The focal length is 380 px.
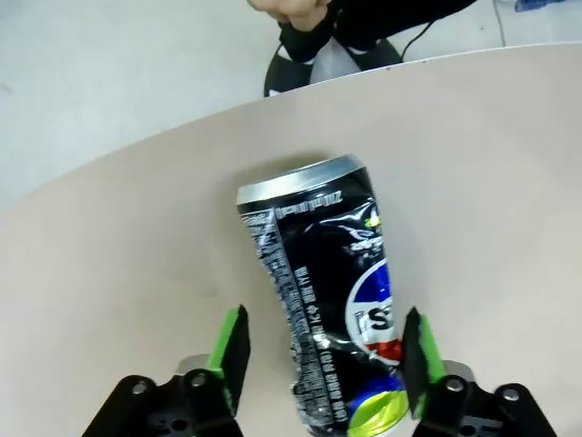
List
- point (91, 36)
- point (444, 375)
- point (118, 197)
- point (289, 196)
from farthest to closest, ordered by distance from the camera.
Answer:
point (91, 36)
point (118, 197)
point (289, 196)
point (444, 375)

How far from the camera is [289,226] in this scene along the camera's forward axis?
5.00 inches

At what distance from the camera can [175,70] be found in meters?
1.01

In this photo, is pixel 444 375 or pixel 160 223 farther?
pixel 160 223

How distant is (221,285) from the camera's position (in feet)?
0.57

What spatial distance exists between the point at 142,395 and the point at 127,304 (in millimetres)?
92

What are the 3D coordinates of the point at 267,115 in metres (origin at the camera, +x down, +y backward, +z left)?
(-0.046, -0.166, 0.010)

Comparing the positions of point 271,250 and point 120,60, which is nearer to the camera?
point 271,250

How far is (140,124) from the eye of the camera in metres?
1.03

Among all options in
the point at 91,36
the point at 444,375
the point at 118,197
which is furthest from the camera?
the point at 91,36

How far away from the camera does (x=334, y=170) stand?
12.6cm

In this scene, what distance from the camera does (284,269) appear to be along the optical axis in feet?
0.43

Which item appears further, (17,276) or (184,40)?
(184,40)

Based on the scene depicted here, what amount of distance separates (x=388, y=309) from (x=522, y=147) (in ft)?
0.40

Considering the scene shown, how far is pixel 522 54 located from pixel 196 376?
0.22 metres

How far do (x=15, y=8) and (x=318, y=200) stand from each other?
1469 mm

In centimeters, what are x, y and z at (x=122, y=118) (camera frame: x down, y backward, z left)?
(-29.7, -102.2, 49.3)

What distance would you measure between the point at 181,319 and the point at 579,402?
28.7 cm

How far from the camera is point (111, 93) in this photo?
1010 millimetres

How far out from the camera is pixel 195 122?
16.5 centimetres

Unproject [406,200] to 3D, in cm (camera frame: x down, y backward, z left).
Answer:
(-0.9, -17.5, -5.5)

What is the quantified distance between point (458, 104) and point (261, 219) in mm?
117

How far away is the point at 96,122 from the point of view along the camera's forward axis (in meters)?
1.02
